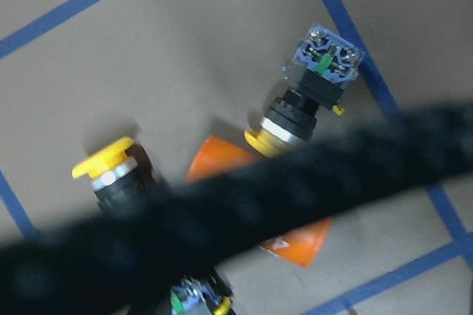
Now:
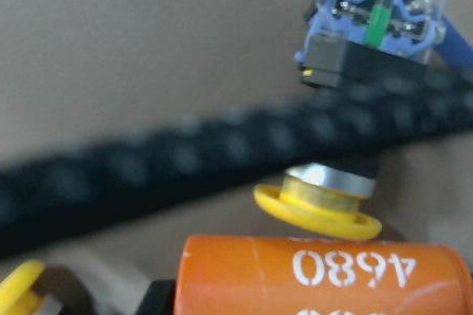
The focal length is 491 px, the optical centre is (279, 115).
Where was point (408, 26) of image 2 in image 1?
[340, 68]
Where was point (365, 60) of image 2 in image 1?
[313, 80]
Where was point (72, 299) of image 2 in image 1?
[142, 163]
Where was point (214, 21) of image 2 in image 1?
[247, 38]
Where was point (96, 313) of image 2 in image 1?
[152, 175]
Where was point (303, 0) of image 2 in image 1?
[298, 37]
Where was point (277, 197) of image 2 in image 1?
[256, 137]
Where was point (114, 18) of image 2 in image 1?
[196, 24]
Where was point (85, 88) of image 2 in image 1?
[173, 57]
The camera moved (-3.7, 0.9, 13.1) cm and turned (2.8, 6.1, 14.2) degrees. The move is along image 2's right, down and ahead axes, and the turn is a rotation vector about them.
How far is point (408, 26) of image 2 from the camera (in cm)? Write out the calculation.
Same point in image 1: (340, 68)
Lens distortion: small
With the camera's turn undone = (340, 68) rotated by (-2.8, -6.1, -14.2) degrees = (278, 85)
Parallax in x = 278 - 408 = -130 px
Pixels from centre = 278 - 279 = -1 px
Depth = (focal length * move right - pixels from centre * move ahead) / parallax = (491 * (-3.7) - (-1) * 13.1) / (-130) = (-1816.7 - (-13.1)) / (-130) = -1803.6 / (-130) = 13.9 cm
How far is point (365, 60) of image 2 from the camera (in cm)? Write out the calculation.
Same point in image 1: (313, 80)
Lens distortion: small
With the camera's turn undone = (313, 80) rotated by (-2.8, -6.1, -14.2) degrees = (255, 103)
Parallax in x = 255 - 365 = -110 px
Pixels from centre = 255 - 279 = -24 px
Depth = (focal length * move right - pixels from centre * move ahead) / parallax = (491 * (-3.7) - (-24) * 13.1) / (-110) = (-1816.7 - (-314.4)) / (-110) = -1502.3 / (-110) = 13.7 cm
